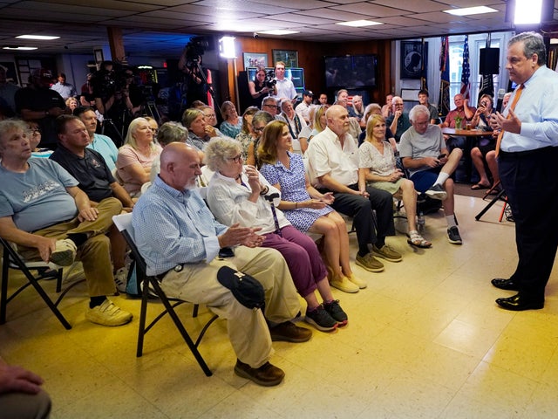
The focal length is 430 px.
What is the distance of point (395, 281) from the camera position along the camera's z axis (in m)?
3.02

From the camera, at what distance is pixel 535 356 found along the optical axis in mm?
2076

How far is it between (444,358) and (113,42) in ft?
20.1

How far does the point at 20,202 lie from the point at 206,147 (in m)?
1.12

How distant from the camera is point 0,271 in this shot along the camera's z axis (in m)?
3.59

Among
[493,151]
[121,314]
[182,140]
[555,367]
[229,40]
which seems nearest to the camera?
[555,367]

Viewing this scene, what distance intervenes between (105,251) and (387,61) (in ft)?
28.7

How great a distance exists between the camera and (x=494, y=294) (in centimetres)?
273

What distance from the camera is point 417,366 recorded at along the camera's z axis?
207cm

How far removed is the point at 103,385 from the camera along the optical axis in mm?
2078

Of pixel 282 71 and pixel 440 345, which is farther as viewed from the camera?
pixel 282 71

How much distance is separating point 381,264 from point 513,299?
3.10 ft

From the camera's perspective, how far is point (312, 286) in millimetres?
2442

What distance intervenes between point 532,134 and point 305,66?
26.5ft

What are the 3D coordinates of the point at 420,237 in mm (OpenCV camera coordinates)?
(1205, 241, 3583)

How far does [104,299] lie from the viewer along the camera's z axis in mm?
2680

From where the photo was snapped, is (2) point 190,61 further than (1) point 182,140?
Yes

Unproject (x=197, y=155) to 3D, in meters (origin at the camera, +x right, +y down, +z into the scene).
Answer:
(-0.39, -0.26, 2.05)

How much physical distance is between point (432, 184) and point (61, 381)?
318 cm

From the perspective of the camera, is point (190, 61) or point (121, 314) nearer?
point (121, 314)

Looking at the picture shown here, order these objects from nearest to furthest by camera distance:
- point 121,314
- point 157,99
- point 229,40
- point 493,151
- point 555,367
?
point 555,367 → point 121,314 → point 493,151 → point 157,99 → point 229,40

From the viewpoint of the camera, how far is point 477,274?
3030mm

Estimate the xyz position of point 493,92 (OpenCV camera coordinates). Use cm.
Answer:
(450, -244, 877)
